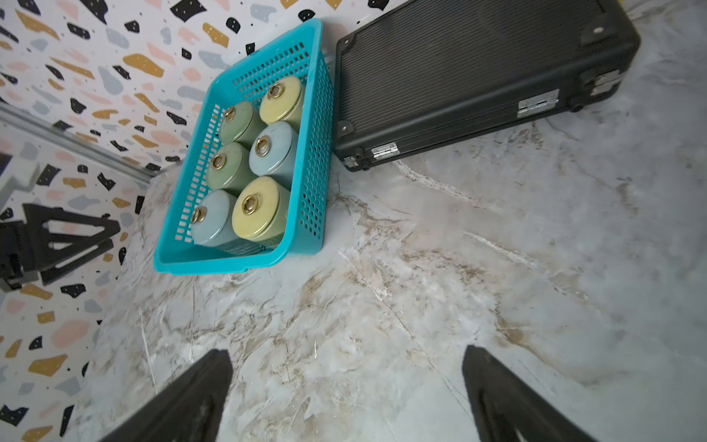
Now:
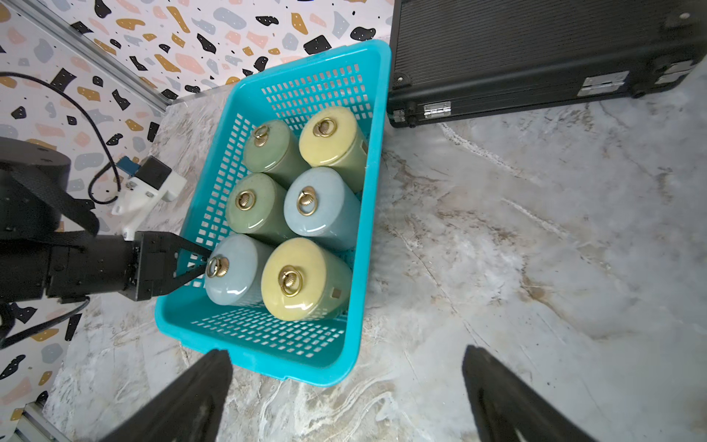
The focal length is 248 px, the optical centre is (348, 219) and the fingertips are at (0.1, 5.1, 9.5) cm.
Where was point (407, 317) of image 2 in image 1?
[384, 378]
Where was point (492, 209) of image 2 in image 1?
[456, 244]
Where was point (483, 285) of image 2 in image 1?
[458, 332]
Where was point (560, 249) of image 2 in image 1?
[531, 282]
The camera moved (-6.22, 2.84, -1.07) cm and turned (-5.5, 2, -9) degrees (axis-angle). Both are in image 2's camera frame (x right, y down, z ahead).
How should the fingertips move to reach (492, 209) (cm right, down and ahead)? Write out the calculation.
Same point in image 1: (456, 244)
Lens distortion: small
Corrected for the turn = (456, 244) rotated by (5.5, -2, 9) degrees = (442, 236)
Disparity in x = 442 - 492 = -50 px
Pixels from centre = 442 - 348 = 94 px
Depth = (focal length * move right - pixels from centre * move ahead) / disparity = (248 * (-6.22) - 94 * (-1.07)) / (-50) = (-1542.56 - (-100.58)) / (-50) = -1441.98 / (-50) = 28.8 cm
Right of the camera = (x - centre x) * depth / focal length = (492 - 348) * 28.8 / 248 = 16.7 cm
Down from the camera = (y - centre y) * depth / focal length = (209 - 219) * 28.8 / 248 = -1.2 cm
From the fingertips = (right, down, depth) - fingertips = (16.7, -1.2, 28.8) - (0.1, 5.1, 9.5) = (16.6, -6.3, 19.3) cm
Between the fingers? no
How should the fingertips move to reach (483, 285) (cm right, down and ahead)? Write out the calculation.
Same point in image 1: (458, 332)
Lens distortion: small
Corrected for the turn = (458, 332) rotated by (5.5, -2, 9) degrees = (428, 317)
Disparity in x = 428 - 483 = -55 px
Pixels from centre = 428 - 348 = 80 px
Depth = (focal length * move right - pixels from centre * move ahead) / disparity = (248 * (-6.22) - 80 * (-1.07)) / (-55) = (-1542.56 - (-85.6)) / (-55) = -1456.96 / (-55) = 26.5 cm
Right of the camera ~ 14.6 cm
Down from the camera ~ 6.6 cm
From the fingertips = (right, down, depth) - fingertips = (14.6, 6.6, 26.5) - (0.1, 5.1, 9.5) = (14.5, 1.5, 17.0) cm
Between the fingers? no
